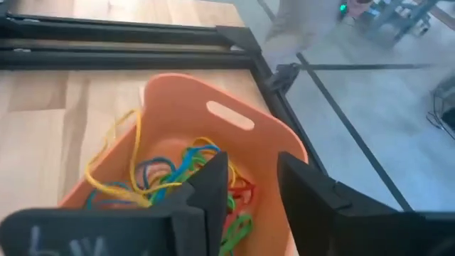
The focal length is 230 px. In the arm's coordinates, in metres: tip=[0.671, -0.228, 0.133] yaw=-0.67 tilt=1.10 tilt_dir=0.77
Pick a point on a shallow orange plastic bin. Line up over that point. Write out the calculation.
Shallow orange plastic bin: pixel (179, 120)
Where the gripper would land: (199, 241)
Error right in the image ≈ -0.035 m
Error up in the image ≈ 0.099 m
Image right, in the arm's axes = (cos(yaw), sin(yaw)) = (cos(-0.67), sin(-0.67)) = (0.784, -0.621)
Image up, in the arm's axes = (-sin(yaw), cos(yaw)) = (0.621, 0.784)
Move = error right × image right + error up × image up = -0.035 × (0.784, -0.621) + 0.099 × (0.621, 0.784) = (0.034, 0.099) m
Target = tip + move = (0.671, -0.228) + (0.034, 0.099) = (0.705, -0.129) m
Length of the move = √(0.034² + 0.099²) = 0.105 m
Lined up to begin with (within 0.02 m)? 0.105 ≥ 0.02, so no
